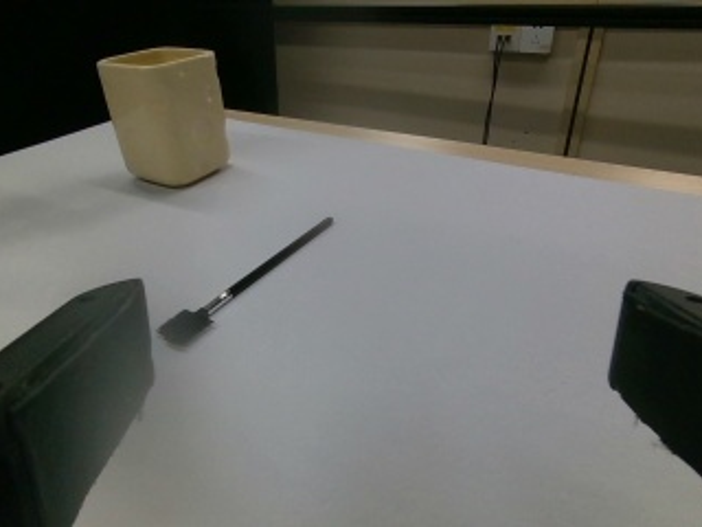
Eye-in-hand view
A grasp on the cup at (161, 88) requires a jaw opening of about 3.9 inches.
Ranking the black brush at (185, 326) and the cup at (161, 88) by depth, the farther comes out as the cup.
